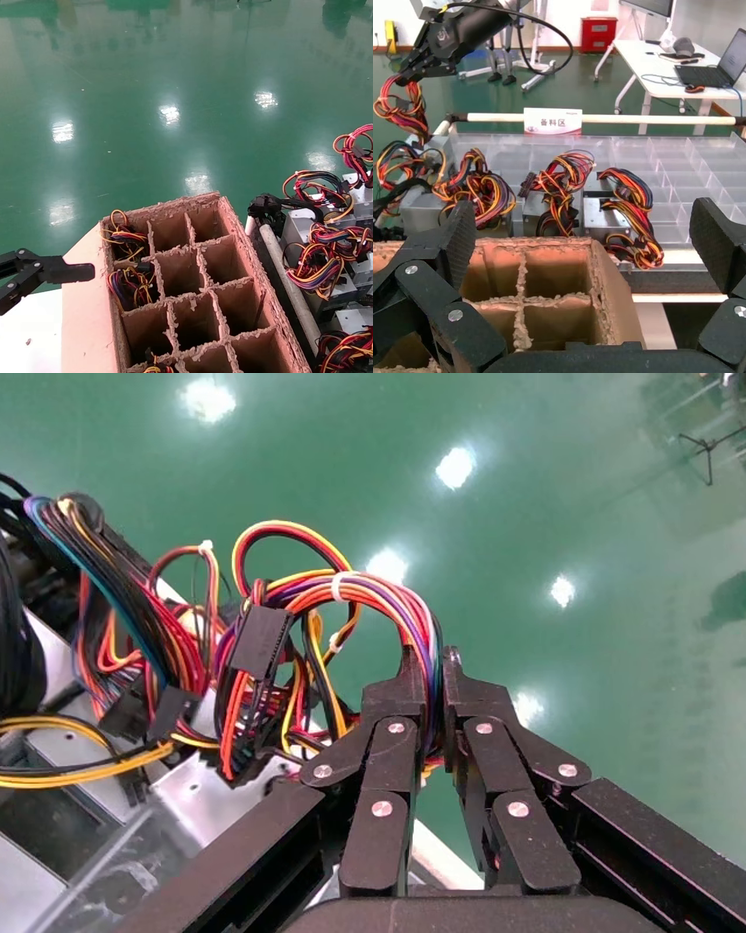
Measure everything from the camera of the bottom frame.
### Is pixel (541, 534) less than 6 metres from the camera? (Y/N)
Y

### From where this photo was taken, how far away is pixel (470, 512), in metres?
2.282 metres

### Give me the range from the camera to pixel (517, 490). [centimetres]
254.5 centimetres

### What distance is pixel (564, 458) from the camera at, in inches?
114.9 inches

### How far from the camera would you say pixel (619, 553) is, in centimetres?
297.7 centimetres

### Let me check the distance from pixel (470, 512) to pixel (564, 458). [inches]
41.6 inches

